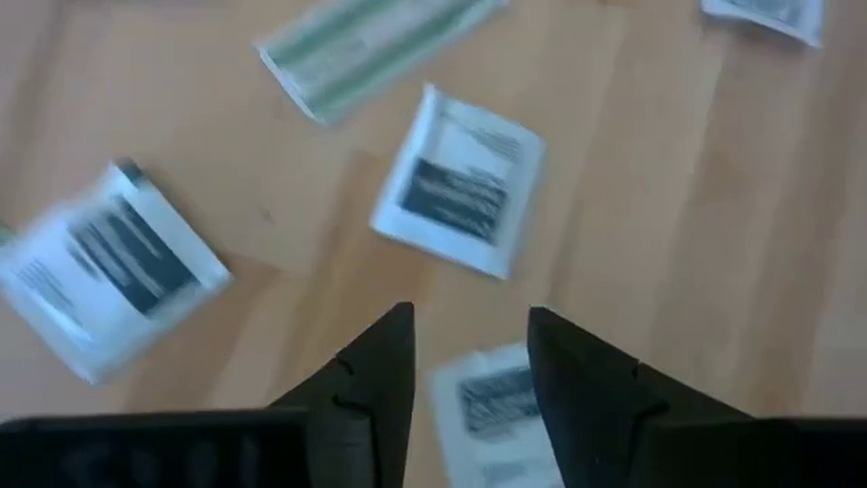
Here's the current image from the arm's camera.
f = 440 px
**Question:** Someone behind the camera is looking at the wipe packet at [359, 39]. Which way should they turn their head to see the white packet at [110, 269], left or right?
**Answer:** Left.

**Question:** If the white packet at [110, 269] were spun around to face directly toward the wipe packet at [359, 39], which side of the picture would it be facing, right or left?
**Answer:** Right.

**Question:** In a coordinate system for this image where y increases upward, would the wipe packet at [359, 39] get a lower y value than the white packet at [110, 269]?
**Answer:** No.

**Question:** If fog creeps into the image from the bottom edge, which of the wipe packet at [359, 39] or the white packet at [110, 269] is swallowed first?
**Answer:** The white packet.

